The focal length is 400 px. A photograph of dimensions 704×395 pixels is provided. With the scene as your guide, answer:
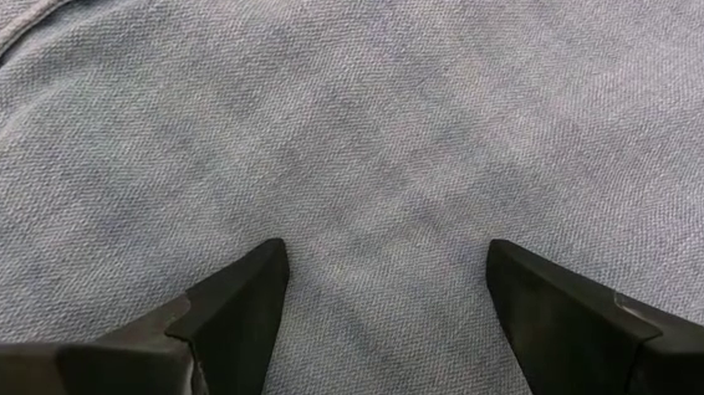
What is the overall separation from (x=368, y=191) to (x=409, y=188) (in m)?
0.012

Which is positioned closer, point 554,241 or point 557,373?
point 557,373

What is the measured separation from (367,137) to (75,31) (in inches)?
3.36

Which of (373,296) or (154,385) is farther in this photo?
(373,296)

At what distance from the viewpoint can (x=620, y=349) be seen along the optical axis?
0.201 ft

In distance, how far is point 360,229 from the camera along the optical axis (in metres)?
0.113

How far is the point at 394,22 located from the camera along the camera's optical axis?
12.1cm

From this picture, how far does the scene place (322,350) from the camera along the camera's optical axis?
108 mm

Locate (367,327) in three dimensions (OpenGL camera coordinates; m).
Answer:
(0.004, -0.035, -0.108)

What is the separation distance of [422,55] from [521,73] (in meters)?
0.032

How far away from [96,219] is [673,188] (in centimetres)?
16.5

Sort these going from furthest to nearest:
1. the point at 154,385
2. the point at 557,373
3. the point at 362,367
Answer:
the point at 362,367
the point at 557,373
the point at 154,385

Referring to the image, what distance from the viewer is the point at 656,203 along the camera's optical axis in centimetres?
12.1

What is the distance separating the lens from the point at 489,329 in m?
0.111

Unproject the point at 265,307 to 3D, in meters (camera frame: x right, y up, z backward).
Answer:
(-0.019, -0.024, -0.089)

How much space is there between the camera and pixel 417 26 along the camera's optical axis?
0.401 ft

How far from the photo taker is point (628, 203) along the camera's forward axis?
0.121m

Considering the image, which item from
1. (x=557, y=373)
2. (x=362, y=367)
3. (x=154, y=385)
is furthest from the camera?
(x=362, y=367)

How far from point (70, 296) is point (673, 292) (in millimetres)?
165

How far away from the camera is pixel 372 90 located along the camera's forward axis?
118mm

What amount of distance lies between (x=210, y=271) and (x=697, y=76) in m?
0.161

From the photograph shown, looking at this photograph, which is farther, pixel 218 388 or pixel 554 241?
pixel 554 241

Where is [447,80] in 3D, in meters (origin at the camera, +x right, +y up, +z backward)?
(0.029, 0.036, -0.122)
